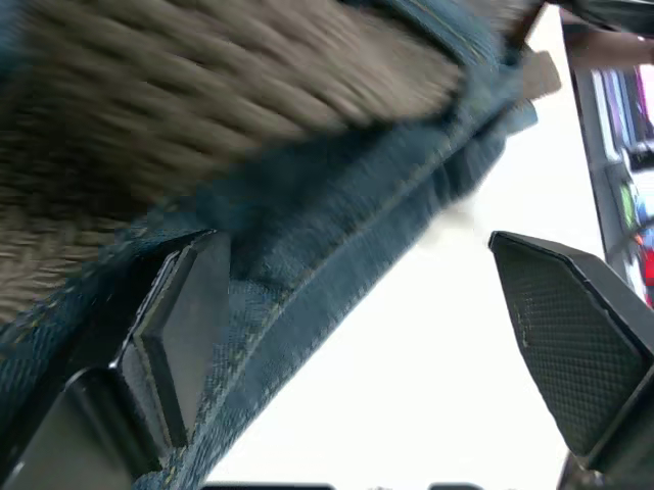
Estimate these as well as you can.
Input: State how much farther from the camera point (268, 267) is than point (139, 443). Give it in m. Use a full sentence.
Output: Taking point (139, 443) as the reference, point (268, 267) is farther away by 0.042 m.
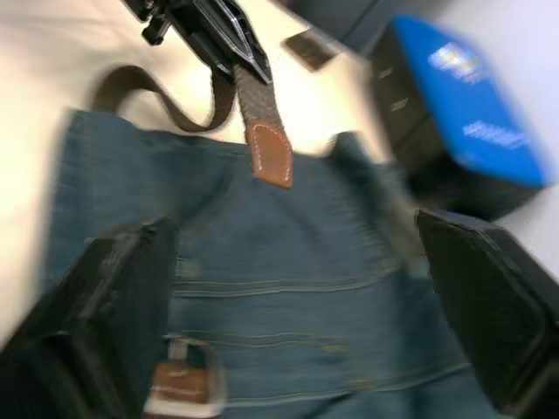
Input: State how much farther from the camera point (250, 263) is than point (145, 379). Give it in m. Use a full sentence.
Output: Taking point (145, 379) as the reference, point (250, 263) is farther away by 0.191 m.
